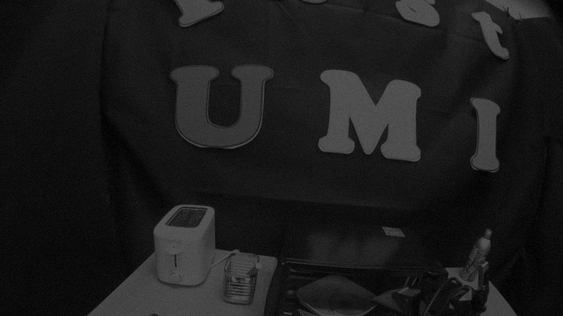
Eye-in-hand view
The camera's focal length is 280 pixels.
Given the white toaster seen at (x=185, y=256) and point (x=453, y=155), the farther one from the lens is point (x=453, y=155).
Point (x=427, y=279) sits 36.3 cm from the camera.
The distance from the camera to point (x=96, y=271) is 64.6 cm.
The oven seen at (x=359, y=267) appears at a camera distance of 38.4 cm.
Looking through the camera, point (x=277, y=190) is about 77.8 cm away.
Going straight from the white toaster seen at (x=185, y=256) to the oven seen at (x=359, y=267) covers 35.8 cm.
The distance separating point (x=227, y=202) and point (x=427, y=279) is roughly 59.0 cm.
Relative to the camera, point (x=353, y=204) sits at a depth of 78.4 cm.
